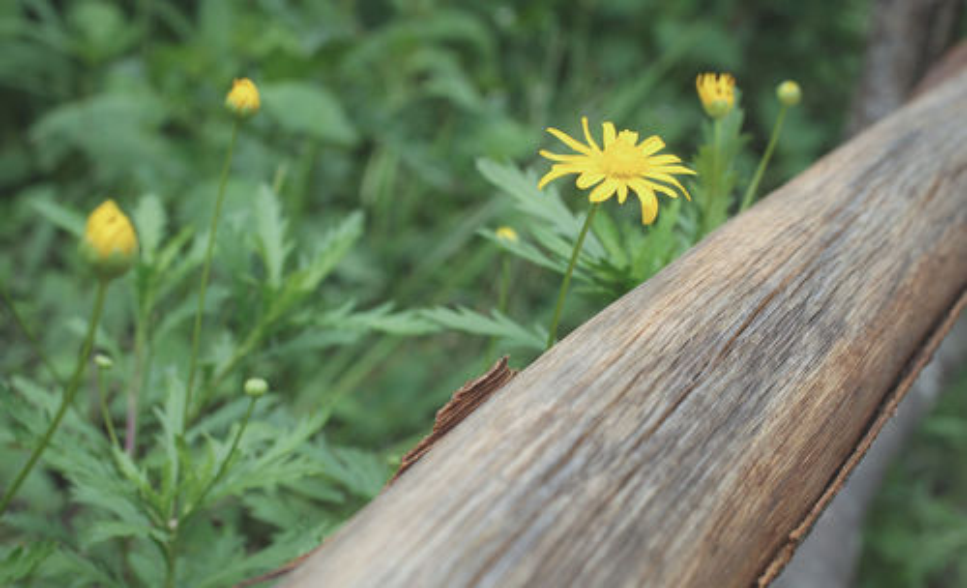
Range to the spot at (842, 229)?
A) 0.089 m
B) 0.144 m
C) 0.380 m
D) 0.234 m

C

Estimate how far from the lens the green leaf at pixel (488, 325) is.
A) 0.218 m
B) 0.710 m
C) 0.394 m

C

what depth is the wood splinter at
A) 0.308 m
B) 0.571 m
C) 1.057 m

A

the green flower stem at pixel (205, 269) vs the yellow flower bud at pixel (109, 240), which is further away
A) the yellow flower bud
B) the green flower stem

B

